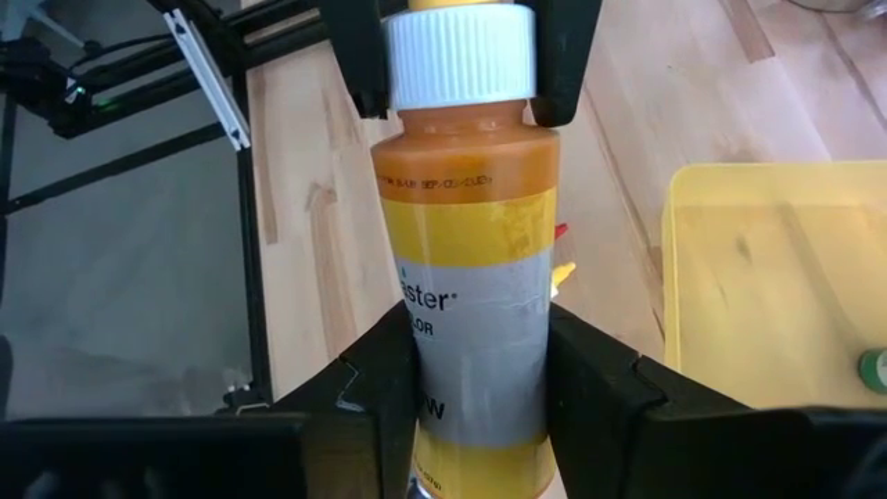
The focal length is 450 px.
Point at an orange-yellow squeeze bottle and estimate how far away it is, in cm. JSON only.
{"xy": [466, 171], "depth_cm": 6.7}
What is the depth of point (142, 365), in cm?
146.2
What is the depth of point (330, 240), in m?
0.468
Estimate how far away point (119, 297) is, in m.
1.560
